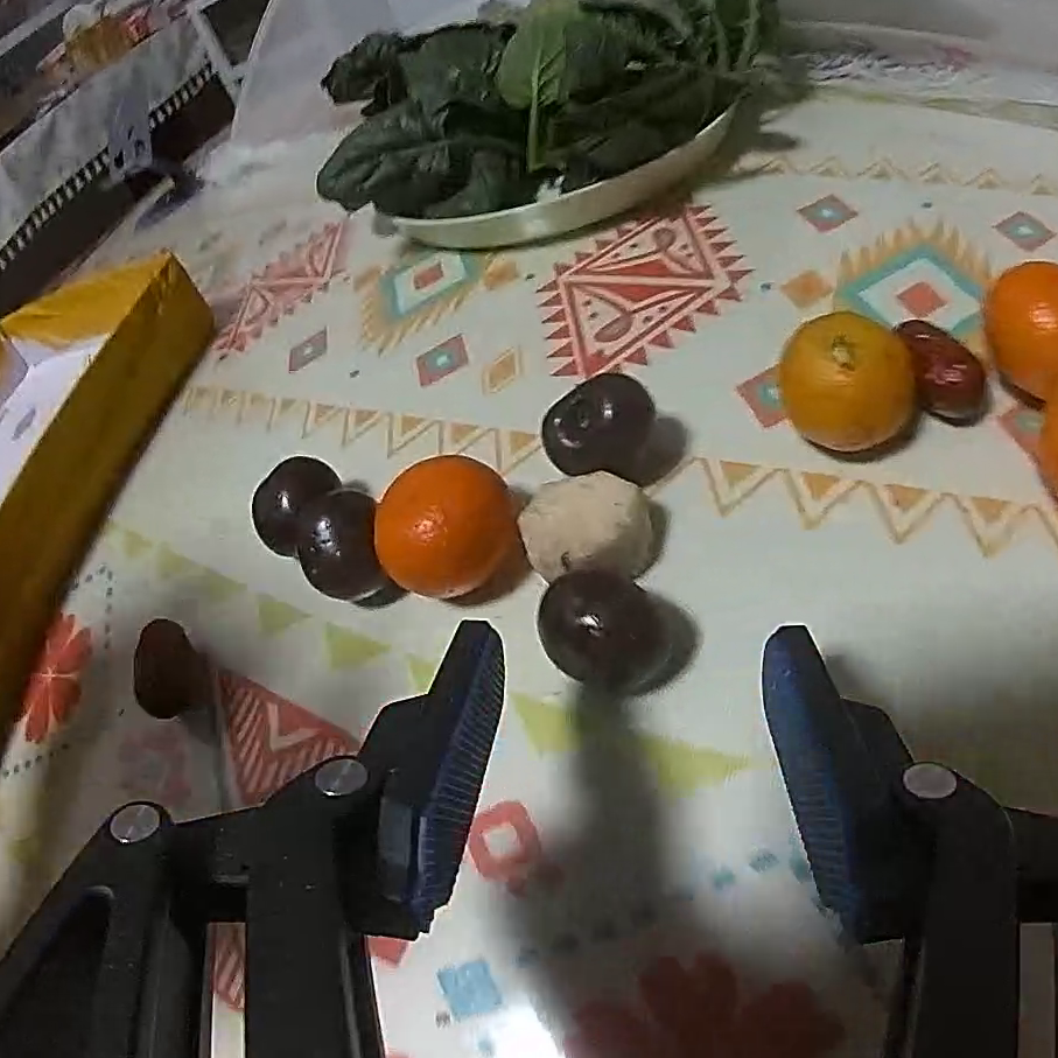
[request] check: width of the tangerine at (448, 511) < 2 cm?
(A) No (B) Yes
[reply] A
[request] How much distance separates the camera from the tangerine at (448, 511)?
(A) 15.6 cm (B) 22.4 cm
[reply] A
